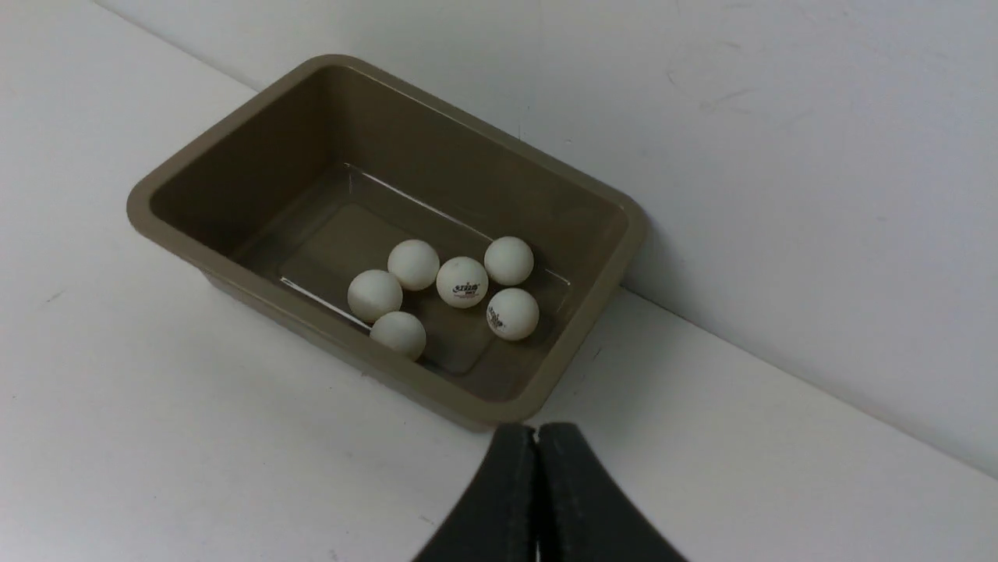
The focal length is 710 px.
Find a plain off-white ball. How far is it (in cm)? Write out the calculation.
Pixel: (376, 289)
Edge pixels: (349, 306), (397, 282)
Span in pixels = √((397 − 349)² + (306 − 282)²) = 54 px
True span ≈ 3.8 cm
Distance = focal length × true span / span in pixels = 710 × 3.8 / 54 = 50.0 cm
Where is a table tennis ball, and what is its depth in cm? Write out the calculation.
Pixel: (511, 313)
Edge pixels: (494, 296), (531, 332)
Span in pixels = √((531 − 494)² + (332 − 296)²) = 52 px
True span ≈ 3.8 cm
Distance = focal length × true span / span in pixels = 710 × 3.8 / 52 = 51.9 cm
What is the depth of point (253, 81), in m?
0.66
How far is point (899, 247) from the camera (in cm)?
45.7
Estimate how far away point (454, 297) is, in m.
0.53
